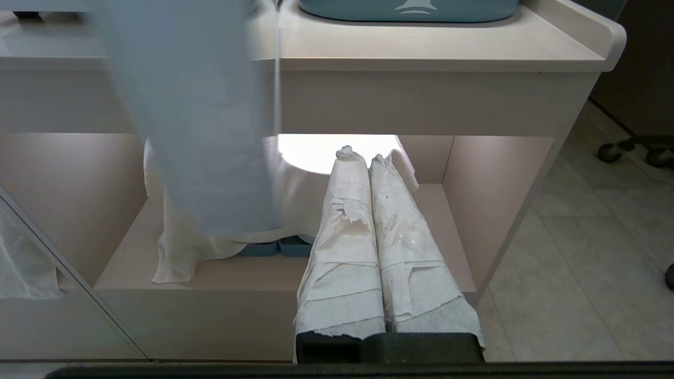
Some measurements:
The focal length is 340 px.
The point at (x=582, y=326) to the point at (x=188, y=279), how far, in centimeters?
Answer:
My estimate is 118.9 centimeters.
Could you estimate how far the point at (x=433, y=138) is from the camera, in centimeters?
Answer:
88.7 centimeters, roughly.
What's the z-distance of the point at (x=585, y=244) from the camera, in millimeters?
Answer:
1318 millimeters, roughly.
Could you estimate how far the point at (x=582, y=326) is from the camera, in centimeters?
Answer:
109.2 centimeters or so.
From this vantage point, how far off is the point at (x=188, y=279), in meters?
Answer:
That's 0.737 meters.
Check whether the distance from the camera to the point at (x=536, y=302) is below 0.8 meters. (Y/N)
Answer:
N.
